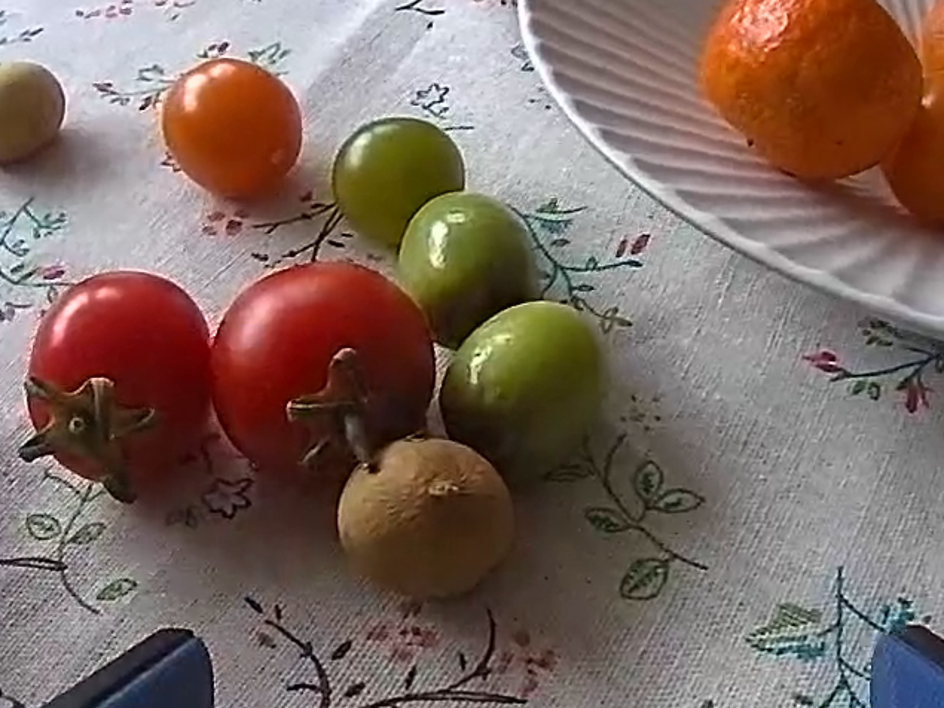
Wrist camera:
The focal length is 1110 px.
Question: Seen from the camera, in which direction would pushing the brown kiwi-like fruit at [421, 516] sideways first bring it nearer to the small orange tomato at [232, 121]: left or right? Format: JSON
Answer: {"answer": "left"}

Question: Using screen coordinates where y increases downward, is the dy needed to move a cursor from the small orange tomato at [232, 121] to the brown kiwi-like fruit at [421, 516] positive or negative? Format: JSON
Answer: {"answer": "positive"}

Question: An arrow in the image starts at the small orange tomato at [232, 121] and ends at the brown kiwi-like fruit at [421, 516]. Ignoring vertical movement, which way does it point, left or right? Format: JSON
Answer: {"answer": "right"}

